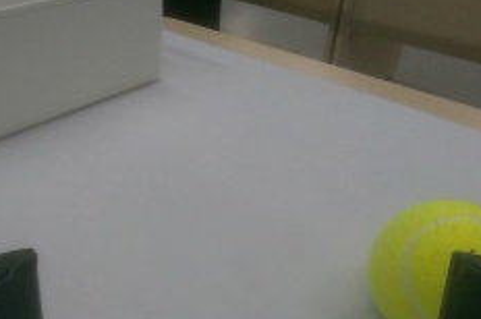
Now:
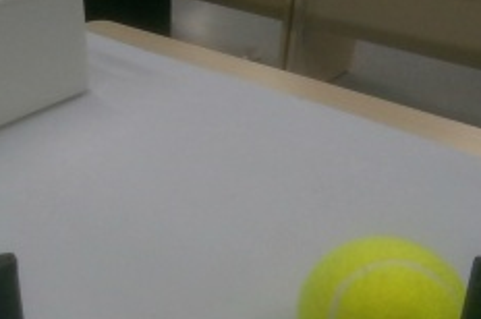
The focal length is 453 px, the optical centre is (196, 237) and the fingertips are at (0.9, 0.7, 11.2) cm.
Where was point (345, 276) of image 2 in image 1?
[418, 228]
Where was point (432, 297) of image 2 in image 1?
out of view
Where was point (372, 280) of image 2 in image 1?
[443, 231]
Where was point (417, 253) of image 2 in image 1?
out of view
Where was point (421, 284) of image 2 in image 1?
out of view
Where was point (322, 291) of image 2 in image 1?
[396, 241]
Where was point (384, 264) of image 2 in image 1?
[454, 218]
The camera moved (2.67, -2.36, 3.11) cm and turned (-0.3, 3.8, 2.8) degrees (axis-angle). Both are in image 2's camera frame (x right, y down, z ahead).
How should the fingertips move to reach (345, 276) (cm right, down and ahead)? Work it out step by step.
Same point in image 1: (418, 228)
Lens distortion: small
Corrected for the turn = (418, 228) rotated by (0.3, -3.8, -2.8) degrees = (381, 216)
Shift in y = 216 - 276 = -60 px
Pixels from centre = 216 - 237 = -21 px
Depth = (focal length × move down - pixels from centre × move ahead) / shift = (453 × (-2.36) - (-21) × 3.11) / (-60) = (-1069.08 - (-65.31)) / (-60) = -1003.77 / (-60) = 16.7 cm
Right of the camera = (x - centre x) × depth / focal length = (345 - 196) × 16.7 / 453 = 5.5 cm
Down from the camera = (y - centre y) × depth / focal length = (276 - 237) × 16.7 / 453 = 1.4 cm
Offset = (right, down, depth) - fingertips = (5.5, 1.4, 16.7) - (0.9, 0.7, 11.2) = (4.6, 0.7, 5.5) cm
Between the fingers? no
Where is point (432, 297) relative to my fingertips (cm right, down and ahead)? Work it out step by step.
Same point in image 1: out of view, so can't triangulate
Depth by eye ≈ 15.6 cm
Right of the camera = (x - centre x) × depth / focal length = (432 - 196) × 15.6 / 453 = 8.1 cm
Down from the camera = (y - centre y) × depth / focal length = (297 - 237) × 15.6 / 453 = 2.1 cm
Offset = (right, down, depth) - fingertips = (8.1, 2.1, 15.6) - (0.9, 0.7, 11.2) = (7.2, 1.4, 4.4) cm
Between the fingers? no
